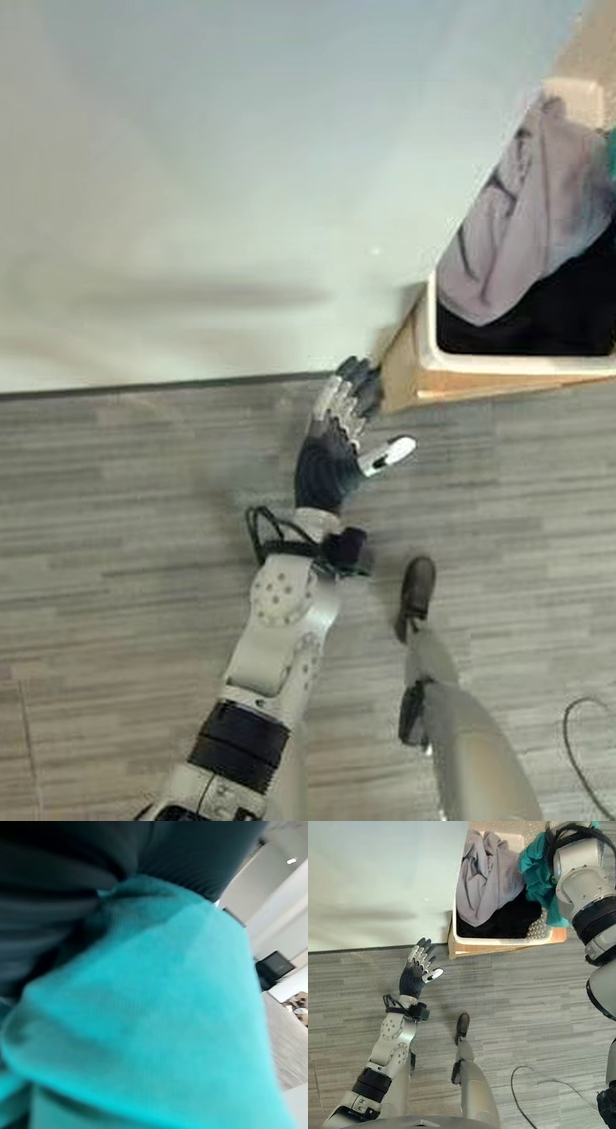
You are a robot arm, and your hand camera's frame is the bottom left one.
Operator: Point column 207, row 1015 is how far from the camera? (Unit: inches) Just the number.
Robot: 2.7
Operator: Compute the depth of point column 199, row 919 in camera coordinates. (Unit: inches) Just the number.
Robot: 3.0
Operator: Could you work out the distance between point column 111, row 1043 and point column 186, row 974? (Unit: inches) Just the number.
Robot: 1.3
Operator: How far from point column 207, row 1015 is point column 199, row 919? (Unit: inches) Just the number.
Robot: 1.4
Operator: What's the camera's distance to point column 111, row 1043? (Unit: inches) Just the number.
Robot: 2.3
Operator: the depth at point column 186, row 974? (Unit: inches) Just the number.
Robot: 2.8
